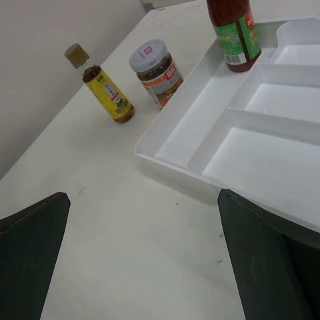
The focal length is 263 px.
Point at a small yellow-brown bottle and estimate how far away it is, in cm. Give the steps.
Position in the image: (105, 87)
Edges: (69, 47), (128, 119)
Size in pixels = sqrt((128 - 69)^2 + (119 - 47)^2) = 93 px
Actual size: about 15.2 cm
Distance = focal length * actual size / size in pixels = 263 * 15.2 / 93 = 43.0 cm
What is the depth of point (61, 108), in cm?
73.0
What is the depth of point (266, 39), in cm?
39.3
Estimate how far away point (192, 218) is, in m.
0.304
